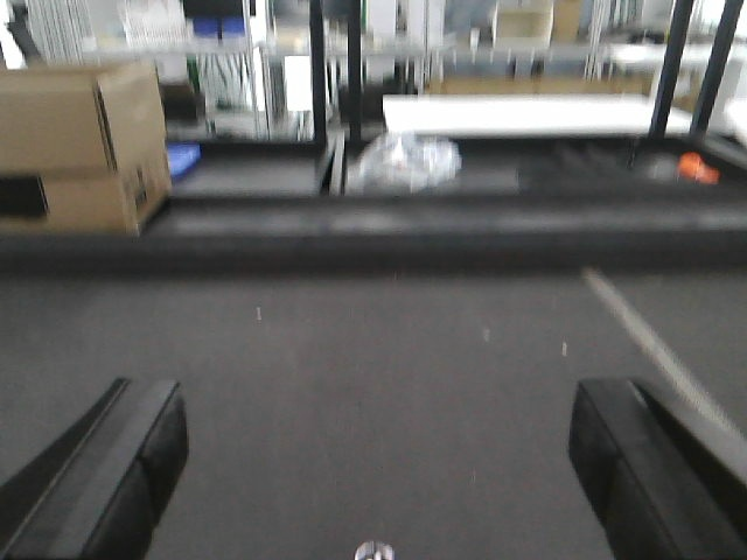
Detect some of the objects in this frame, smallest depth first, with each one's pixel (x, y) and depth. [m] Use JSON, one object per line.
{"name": "brown cardboard box", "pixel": [54, 119], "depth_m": 0.801}
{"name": "brown cardboard box", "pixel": [121, 201], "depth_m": 0.894}
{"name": "clear plastic bag", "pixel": [396, 163], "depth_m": 1.520}

